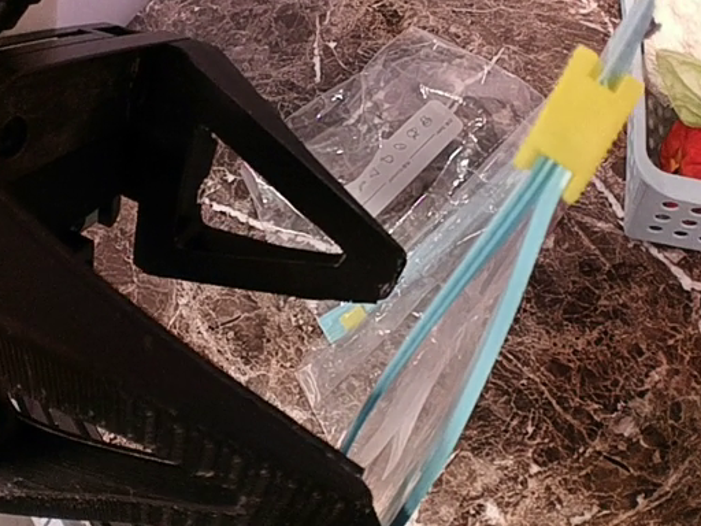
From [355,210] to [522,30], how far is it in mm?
282

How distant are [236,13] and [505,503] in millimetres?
482

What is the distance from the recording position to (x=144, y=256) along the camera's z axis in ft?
0.395

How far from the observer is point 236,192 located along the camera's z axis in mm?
339

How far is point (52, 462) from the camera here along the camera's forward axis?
2.43 inches

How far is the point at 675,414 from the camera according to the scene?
0.631ft

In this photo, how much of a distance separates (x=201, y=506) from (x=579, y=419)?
0.208 metres

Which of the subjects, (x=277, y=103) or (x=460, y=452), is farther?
(x=277, y=103)

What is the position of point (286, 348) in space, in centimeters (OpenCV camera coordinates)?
(-3.9, 5.2, 28.2)

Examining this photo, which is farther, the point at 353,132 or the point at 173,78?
the point at 353,132

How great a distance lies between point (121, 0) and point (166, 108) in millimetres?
589

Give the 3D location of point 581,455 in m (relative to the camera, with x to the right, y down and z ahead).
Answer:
(0.117, 0.097, 0.205)

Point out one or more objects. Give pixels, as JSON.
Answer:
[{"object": "basket", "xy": [700, 211]}]

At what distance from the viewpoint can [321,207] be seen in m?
0.103

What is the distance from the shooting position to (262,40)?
15.57 inches

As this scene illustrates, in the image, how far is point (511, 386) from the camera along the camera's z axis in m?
0.230

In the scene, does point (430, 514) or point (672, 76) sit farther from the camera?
point (430, 514)

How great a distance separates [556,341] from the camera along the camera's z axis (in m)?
0.229
